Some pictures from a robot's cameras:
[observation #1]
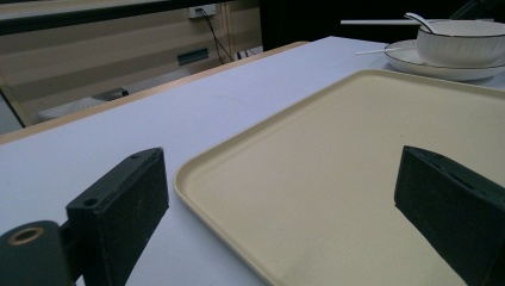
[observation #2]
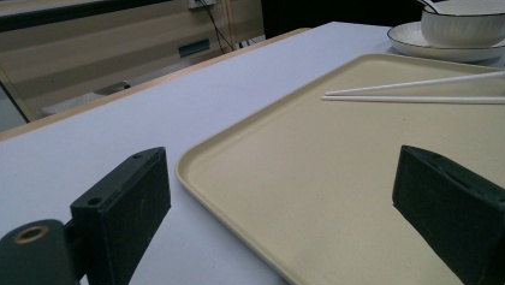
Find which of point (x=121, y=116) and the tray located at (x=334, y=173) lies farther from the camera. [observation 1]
Point (x=121, y=116).
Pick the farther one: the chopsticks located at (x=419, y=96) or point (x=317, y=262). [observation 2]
The chopsticks located at (x=419, y=96).
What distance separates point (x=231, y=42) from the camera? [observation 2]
About 160cm.
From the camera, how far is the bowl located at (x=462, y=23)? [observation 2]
About 34cm.
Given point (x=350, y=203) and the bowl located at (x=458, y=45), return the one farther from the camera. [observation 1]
The bowl located at (x=458, y=45).
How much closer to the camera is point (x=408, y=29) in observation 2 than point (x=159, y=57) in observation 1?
93cm.
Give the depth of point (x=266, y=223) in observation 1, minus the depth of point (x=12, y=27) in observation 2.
-78cm.
